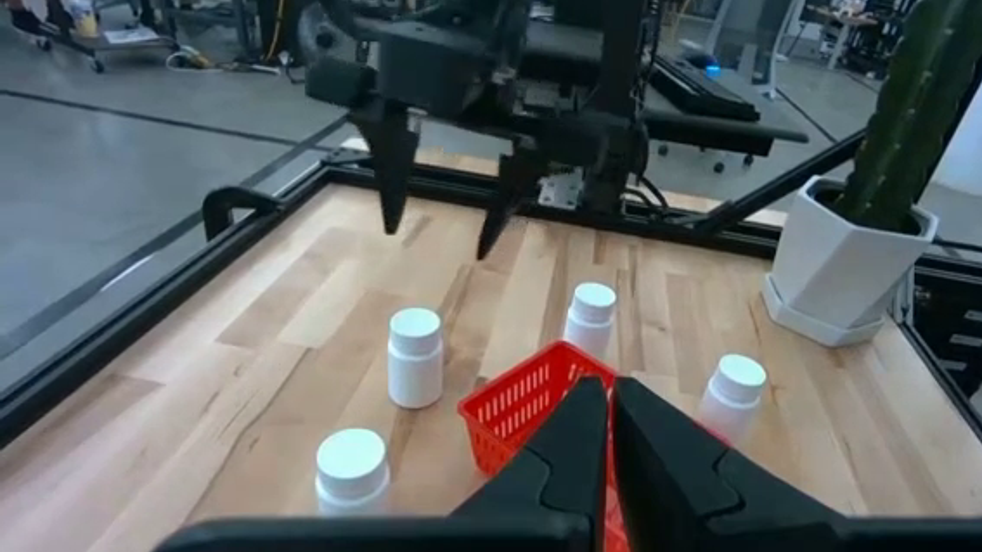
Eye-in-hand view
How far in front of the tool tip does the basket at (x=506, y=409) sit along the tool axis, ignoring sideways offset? In the gripper's forward direction, the gap from the tips to the basket at (x=506, y=409) measures 255 mm.
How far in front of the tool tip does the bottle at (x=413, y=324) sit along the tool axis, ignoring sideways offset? In the gripper's forward direction, the gap from the tips to the bottle at (x=413, y=324) measures 279 mm.
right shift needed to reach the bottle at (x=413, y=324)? no
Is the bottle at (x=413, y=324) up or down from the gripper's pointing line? To aim directly at the bottle at (x=413, y=324), the end effector must shift, in its own frame, down.
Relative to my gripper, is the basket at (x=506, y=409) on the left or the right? To center on the basket at (x=506, y=409), the arm must translate left.
